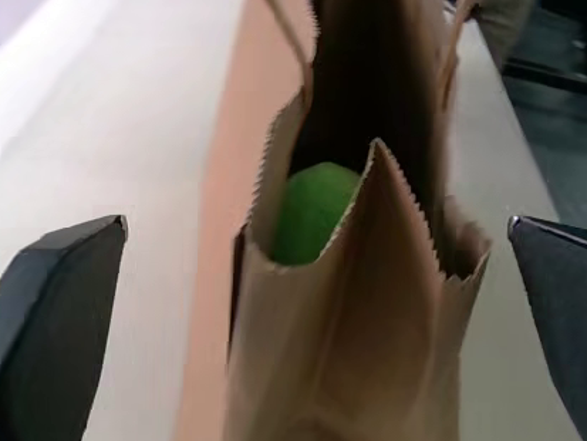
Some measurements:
1. Between the spot at pixel (x=529, y=232) and the spot at pixel (x=50, y=123), how much farther out is the latter?
23 cm
2. Distance from camera: which is greater, the spot at pixel (x=0, y=322) or the spot at pixel (x=127, y=201)?
the spot at pixel (x=127, y=201)
3. which of the spot at pixel (x=41, y=135) and the spot at pixel (x=91, y=346) does the camera see from farther away
the spot at pixel (x=41, y=135)
4. Estimate how far from the lens the spot at pixel (x=43, y=245) is.
8 cm
